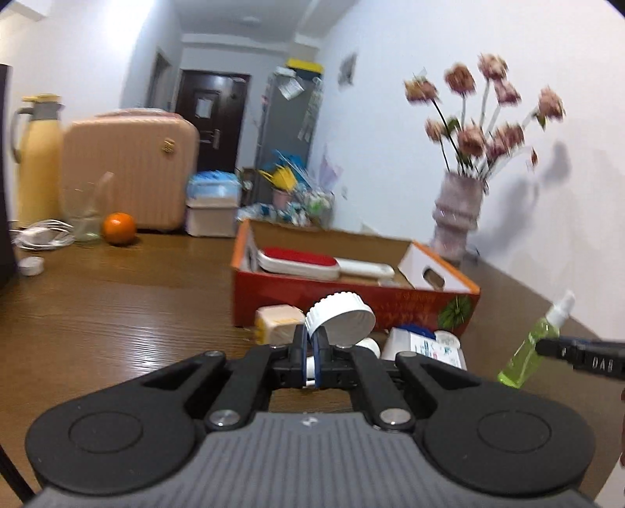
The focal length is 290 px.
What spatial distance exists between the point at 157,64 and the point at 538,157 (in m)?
3.970

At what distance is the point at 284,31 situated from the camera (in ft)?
10.280

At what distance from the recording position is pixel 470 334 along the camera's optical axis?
38.0 centimetres

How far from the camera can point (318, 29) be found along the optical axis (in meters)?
2.714

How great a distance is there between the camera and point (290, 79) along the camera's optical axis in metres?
2.683

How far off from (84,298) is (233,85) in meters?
4.767

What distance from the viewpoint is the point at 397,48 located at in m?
1.355

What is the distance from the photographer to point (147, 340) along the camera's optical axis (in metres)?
0.258

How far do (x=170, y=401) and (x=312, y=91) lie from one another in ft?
10.841

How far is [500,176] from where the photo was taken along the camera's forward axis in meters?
0.771

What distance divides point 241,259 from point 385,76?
1.735 m

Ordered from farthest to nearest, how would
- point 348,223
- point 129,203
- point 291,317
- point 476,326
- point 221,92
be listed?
point 221,92 → point 348,223 → point 129,203 → point 476,326 → point 291,317

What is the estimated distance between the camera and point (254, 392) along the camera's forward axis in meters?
0.070

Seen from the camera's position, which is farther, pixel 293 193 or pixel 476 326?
pixel 293 193

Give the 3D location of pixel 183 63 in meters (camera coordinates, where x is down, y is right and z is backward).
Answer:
(-3.155, -2.048, -3.567)

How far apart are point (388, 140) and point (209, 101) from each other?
146.68 inches

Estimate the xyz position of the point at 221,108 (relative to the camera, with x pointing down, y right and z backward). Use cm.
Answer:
(-243.5, -143.8, -409.3)

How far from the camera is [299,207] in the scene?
233.1 centimetres

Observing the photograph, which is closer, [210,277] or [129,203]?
[210,277]

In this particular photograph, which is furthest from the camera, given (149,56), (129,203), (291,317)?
(149,56)

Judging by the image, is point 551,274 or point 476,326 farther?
point 551,274

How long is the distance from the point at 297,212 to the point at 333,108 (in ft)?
3.462

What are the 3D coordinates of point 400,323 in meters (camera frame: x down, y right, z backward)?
(0.078, 0.110, -0.345)
